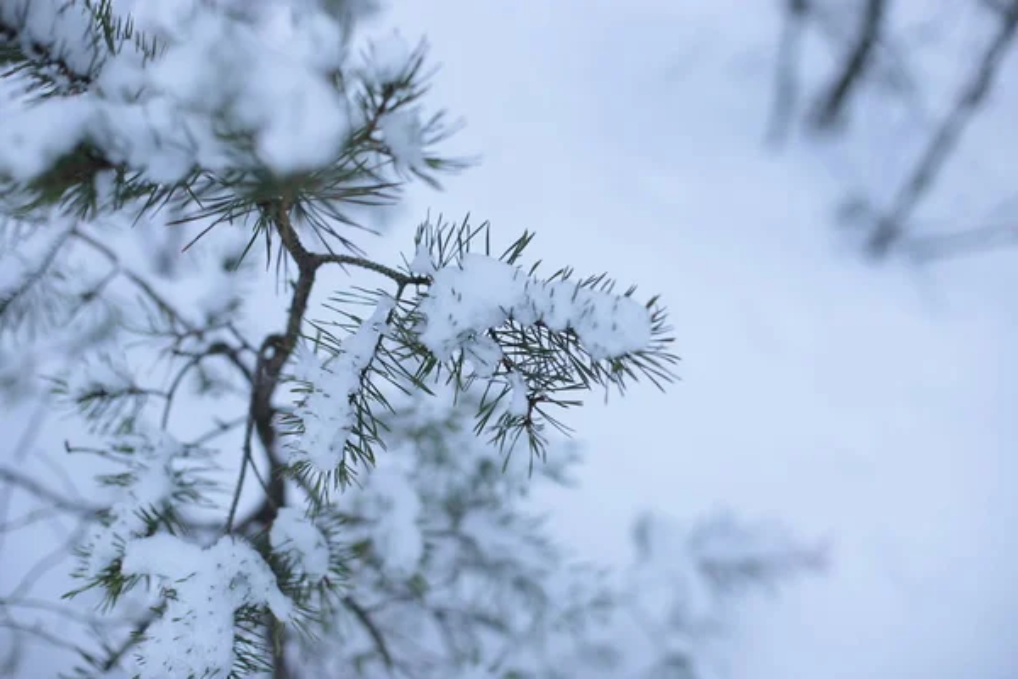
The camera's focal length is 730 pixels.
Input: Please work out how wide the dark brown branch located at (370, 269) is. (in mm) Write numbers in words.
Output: Six millimetres
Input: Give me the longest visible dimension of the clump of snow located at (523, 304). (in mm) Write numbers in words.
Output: One hundred forty-one millimetres
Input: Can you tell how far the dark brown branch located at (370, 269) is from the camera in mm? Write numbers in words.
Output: Five hundred thirteen millimetres
